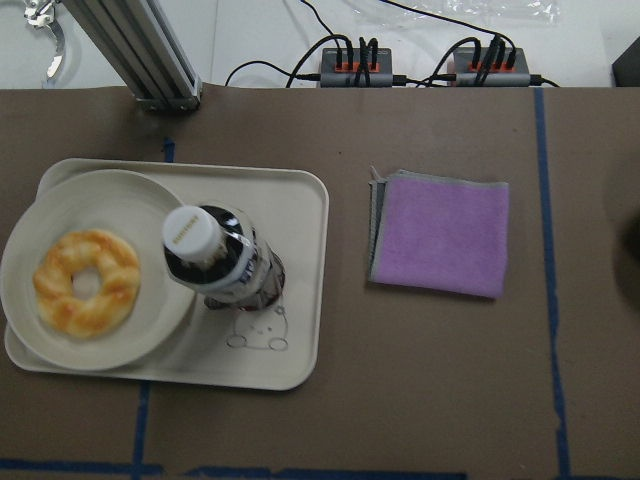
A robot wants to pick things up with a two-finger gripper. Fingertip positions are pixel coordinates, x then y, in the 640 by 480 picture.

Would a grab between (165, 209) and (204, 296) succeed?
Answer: Yes

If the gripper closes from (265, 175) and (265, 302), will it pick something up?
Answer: No

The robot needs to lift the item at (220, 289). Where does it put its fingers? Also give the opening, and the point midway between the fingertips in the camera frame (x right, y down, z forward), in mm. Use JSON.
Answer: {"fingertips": [[181, 287], [248, 212]], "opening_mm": 67, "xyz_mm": [-70, 7, 309]}

